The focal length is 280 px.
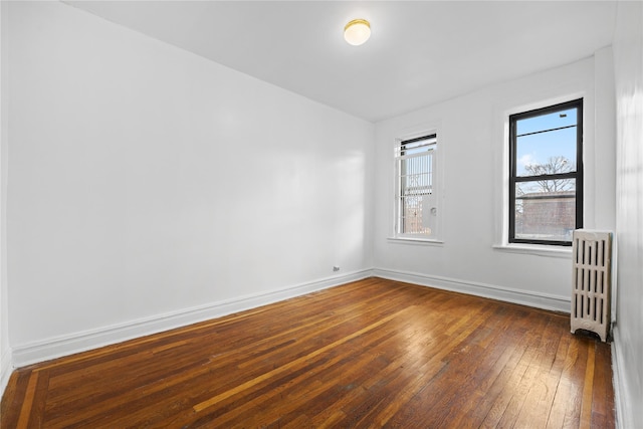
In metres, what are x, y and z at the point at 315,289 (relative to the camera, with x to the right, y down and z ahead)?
(-0.08, 1.10, 4.07)

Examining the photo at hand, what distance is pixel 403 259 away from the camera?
468 cm

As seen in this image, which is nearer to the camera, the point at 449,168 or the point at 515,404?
the point at 515,404

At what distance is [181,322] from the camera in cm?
278

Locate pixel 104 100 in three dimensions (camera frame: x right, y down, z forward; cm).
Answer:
(-185, -97, 240)

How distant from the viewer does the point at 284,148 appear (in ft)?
12.3

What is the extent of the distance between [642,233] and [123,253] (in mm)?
3313

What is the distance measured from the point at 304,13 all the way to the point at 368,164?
2932mm

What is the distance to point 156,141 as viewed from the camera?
2.65 meters

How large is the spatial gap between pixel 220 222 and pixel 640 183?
10.2 ft

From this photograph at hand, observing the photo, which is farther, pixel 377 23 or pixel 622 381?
pixel 377 23

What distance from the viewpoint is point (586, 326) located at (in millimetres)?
2490

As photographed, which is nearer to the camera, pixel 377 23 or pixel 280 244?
pixel 377 23

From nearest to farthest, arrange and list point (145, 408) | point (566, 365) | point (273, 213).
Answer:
1. point (145, 408)
2. point (566, 365)
3. point (273, 213)

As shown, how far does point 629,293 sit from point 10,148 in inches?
161

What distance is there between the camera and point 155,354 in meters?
2.22

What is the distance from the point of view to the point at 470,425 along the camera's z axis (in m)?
1.45

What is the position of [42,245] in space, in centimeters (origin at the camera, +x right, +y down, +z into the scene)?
(-212, 24, 213)

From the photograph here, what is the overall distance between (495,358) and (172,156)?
3.31 metres

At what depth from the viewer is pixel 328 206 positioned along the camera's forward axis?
14.2 ft

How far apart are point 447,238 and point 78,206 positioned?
4.28m

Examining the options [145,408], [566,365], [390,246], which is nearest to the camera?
[145,408]

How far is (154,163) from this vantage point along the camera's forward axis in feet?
8.66
